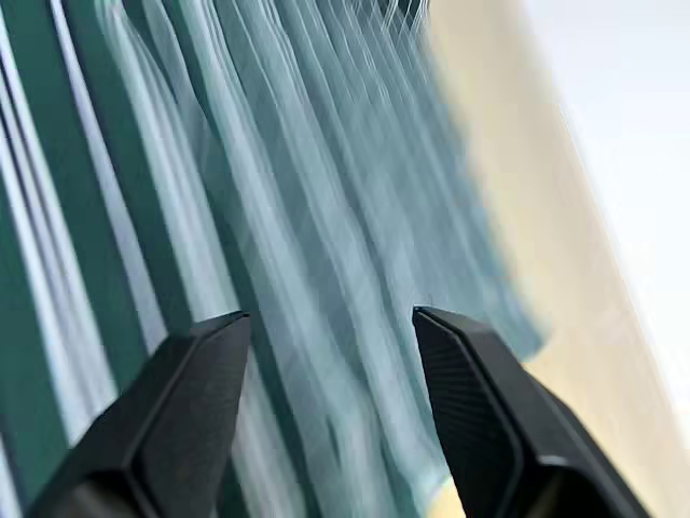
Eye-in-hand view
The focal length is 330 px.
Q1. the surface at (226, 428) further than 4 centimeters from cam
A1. yes

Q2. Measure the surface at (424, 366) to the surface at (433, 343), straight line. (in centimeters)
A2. 1.2 centimeters

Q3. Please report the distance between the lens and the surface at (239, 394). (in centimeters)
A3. 9.0 centimeters

